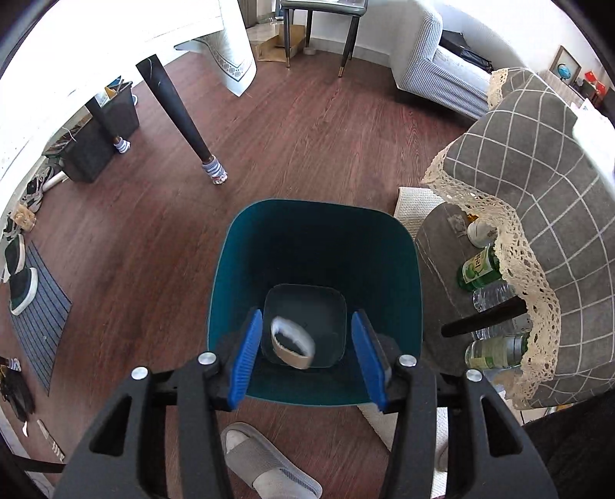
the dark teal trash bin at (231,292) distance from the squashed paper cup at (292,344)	0.24 m
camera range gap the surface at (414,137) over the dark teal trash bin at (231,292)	0.52 m
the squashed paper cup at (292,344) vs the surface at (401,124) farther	The surface at (401,124)
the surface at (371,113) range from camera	0.84 m
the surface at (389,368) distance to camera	0.07 m
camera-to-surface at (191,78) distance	0.94 m
